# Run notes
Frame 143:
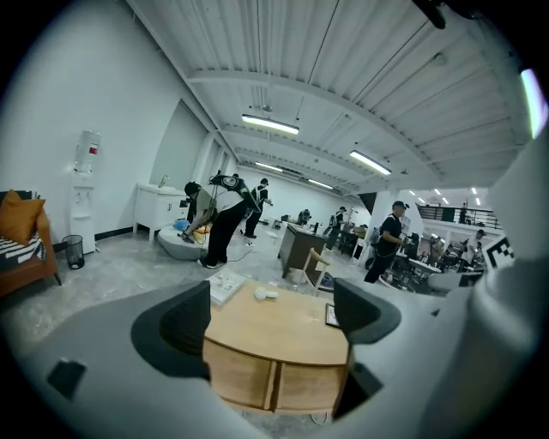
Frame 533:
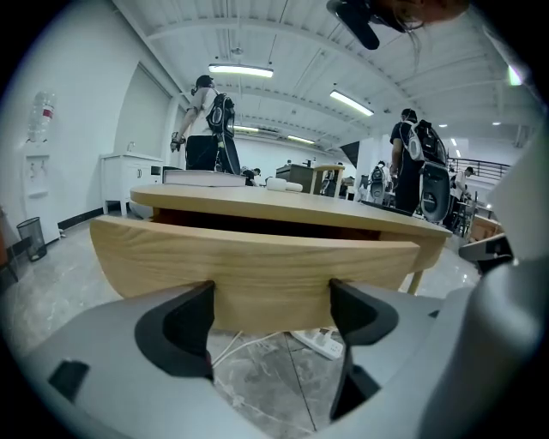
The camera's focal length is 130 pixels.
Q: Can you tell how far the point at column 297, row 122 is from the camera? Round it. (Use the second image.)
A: 4.1 m
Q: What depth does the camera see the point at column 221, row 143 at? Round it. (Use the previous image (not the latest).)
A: 3.8 m
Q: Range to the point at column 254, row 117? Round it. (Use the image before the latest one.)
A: 2.1 m
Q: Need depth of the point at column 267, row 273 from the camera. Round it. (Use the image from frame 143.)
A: 1.9 m
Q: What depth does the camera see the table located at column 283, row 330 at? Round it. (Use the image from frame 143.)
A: 0.5 m
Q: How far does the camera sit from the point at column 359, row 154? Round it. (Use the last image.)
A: 4.0 m
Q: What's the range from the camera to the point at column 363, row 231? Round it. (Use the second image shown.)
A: 0.2 m
